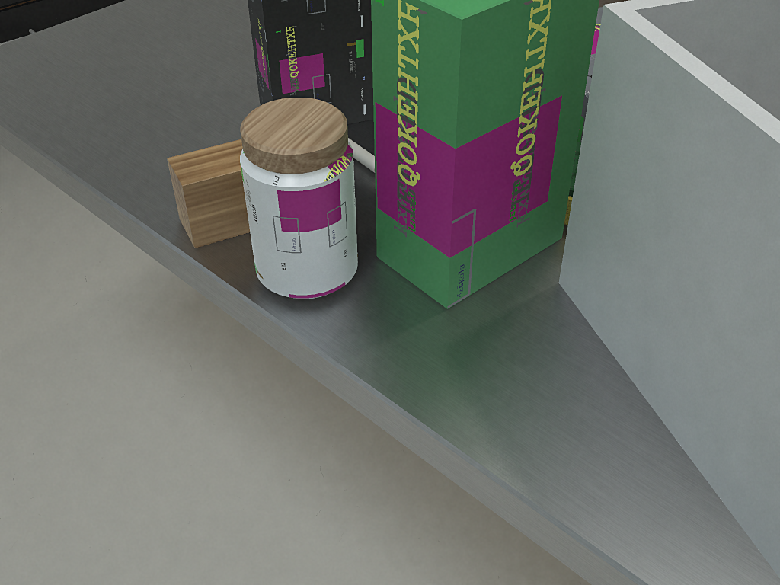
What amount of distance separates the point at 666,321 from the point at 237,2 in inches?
22.12

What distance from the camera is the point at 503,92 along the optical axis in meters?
0.428

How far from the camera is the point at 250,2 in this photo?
60.9cm

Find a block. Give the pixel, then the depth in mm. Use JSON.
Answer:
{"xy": [210, 193], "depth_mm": 521}

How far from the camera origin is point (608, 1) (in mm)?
808

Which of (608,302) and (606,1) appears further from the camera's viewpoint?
(606,1)

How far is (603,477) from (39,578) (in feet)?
2.883

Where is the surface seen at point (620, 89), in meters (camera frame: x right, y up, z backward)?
(0.107, 0.094, -0.403)

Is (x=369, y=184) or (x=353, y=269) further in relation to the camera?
(x=369, y=184)

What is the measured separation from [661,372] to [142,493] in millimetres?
890

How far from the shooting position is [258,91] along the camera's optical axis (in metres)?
0.664

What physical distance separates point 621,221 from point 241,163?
198 millimetres

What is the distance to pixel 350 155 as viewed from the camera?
0.465 meters

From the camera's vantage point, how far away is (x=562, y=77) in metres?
0.455

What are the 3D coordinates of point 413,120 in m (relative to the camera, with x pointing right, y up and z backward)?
(0.012, 0.087, -0.441)

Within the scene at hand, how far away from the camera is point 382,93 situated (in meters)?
0.451

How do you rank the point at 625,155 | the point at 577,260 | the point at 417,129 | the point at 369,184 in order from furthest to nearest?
1. the point at 369,184
2. the point at 577,260
3. the point at 417,129
4. the point at 625,155

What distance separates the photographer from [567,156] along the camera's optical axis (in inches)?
19.62
